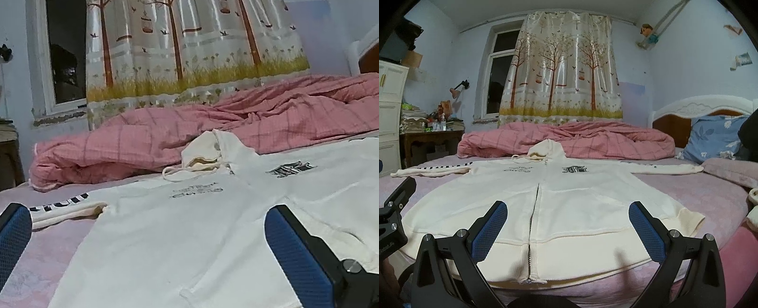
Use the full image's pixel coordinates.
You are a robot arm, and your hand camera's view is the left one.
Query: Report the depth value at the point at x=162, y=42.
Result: About 61.7in
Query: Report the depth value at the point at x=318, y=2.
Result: About 62.2in
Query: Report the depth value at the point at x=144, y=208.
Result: About 20.4in
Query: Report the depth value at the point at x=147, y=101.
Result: About 59.8in
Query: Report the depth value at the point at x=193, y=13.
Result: About 57.6in
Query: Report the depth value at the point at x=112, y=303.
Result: About 8.4in
